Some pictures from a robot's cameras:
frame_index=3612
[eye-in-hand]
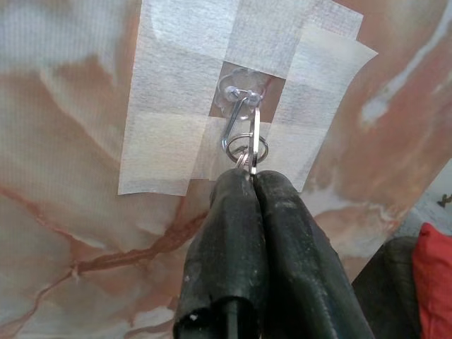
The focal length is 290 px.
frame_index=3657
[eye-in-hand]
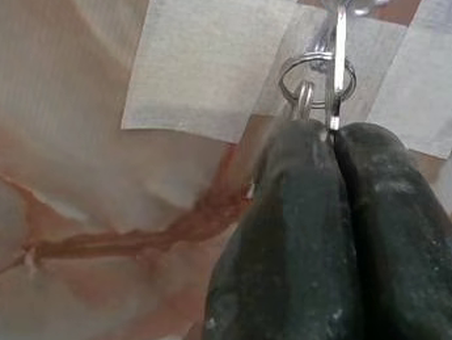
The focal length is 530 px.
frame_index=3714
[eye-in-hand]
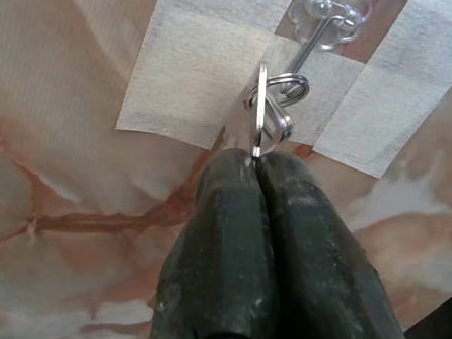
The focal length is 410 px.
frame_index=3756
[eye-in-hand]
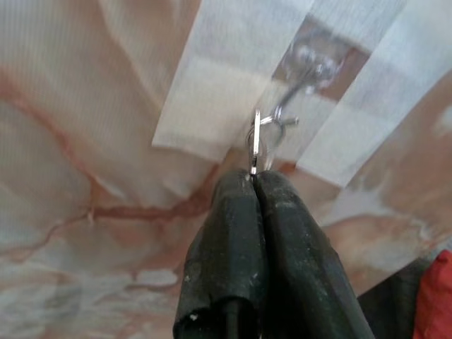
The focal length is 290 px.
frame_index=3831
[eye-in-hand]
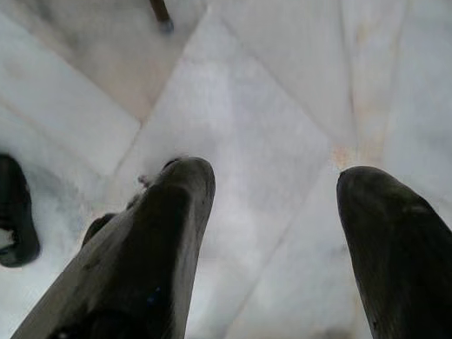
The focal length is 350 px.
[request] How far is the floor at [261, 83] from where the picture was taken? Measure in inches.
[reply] 25 inches
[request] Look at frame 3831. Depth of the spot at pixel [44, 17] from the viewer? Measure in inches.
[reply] 24 inches
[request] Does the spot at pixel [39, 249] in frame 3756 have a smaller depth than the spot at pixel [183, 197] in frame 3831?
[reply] no
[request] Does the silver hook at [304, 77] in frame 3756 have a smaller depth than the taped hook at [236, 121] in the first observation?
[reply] yes
